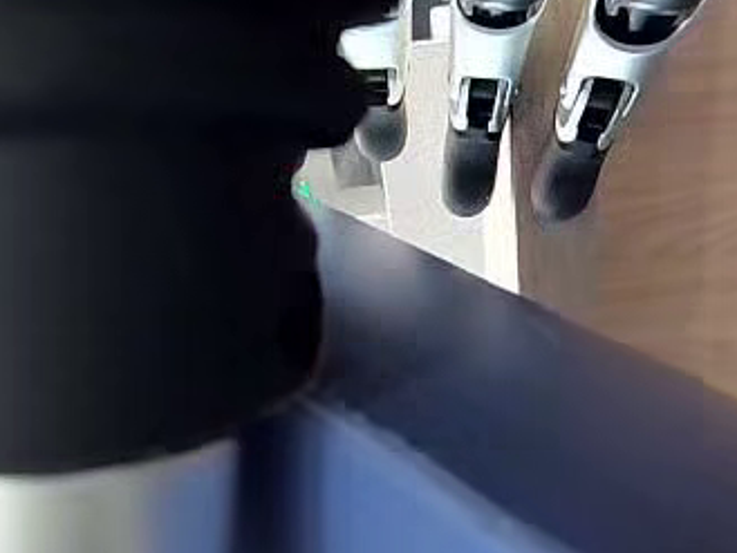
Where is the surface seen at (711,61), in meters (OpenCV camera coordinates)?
(0.244, -0.152, 0.471)

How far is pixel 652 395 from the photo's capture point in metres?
0.09

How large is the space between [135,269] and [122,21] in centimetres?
1.9

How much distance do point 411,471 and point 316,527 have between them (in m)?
0.02

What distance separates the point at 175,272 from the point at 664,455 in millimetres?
51

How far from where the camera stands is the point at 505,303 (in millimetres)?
114

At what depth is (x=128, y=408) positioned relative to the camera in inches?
2.35

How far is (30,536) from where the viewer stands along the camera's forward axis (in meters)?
0.06

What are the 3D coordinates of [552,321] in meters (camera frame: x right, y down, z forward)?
(0.031, 0.008, 0.111)

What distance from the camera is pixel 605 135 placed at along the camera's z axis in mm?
144

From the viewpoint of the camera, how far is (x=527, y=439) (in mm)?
74

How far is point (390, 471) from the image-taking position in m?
0.07

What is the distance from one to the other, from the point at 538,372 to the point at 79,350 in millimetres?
60

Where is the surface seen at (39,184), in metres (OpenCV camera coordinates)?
(-0.026, -0.007, 0.054)

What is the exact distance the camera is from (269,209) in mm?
64

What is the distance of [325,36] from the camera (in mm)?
62

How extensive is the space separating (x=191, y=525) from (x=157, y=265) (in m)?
0.03

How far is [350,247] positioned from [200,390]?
7.3 centimetres
